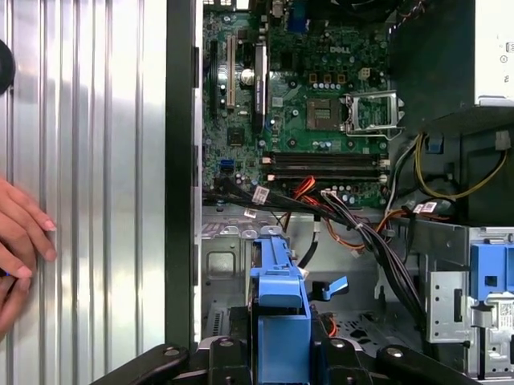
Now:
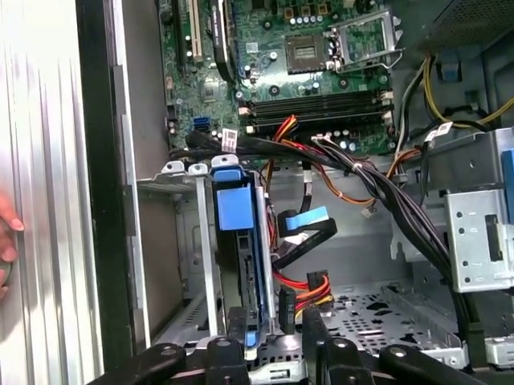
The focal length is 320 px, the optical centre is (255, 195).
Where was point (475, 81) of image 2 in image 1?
[453, 156]
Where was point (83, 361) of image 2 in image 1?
[95, 362]
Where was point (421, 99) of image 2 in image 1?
[410, 165]
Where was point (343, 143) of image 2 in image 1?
[345, 196]
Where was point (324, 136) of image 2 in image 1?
[331, 191]
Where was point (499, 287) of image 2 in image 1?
[457, 341]
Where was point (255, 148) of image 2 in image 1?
[280, 203]
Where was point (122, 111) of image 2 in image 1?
[195, 184]
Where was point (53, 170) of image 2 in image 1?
[80, 187]
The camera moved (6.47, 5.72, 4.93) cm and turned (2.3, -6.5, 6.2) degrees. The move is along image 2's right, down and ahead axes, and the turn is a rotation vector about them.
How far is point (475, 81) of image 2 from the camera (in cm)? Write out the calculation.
Match in image 1: (453, 156)
Lens distortion: small
With the camera's turn undone = (453, 156) rotated by (-2.3, 6.5, -6.2) degrees = (501, 142)
Disparity in y = 142 - 81 = 61 px
Pixels from centre = 142 - 195 = -53 px
Depth = (focal length × move down - pixels from centre × move ahead) / disparity = (320 × 5.72 - (-53) × 4.93) / 61 = (1830.4 - (-261.29)) / 61 = 2091.69 / 61 = 34.3 cm
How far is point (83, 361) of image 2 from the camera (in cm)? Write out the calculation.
Match in image 1: (95, 362)
Lens distortion: small
With the camera's turn undone = (95, 362) rotated by (-2.3, 6.5, -6.2) degrees = (154, 385)
Disparity in x = 154 - 83 = 71 px
Pixels from centre = 154 - 255 = -101 px
Depth = (focal length × move right - pixels from centre × move ahead) / disparity = (320 × 6.47 - (-101) × 4.93) / 71 = (2070.4 - (-497.93)) / 71 = 2568.33 / 71 = 36.2 cm
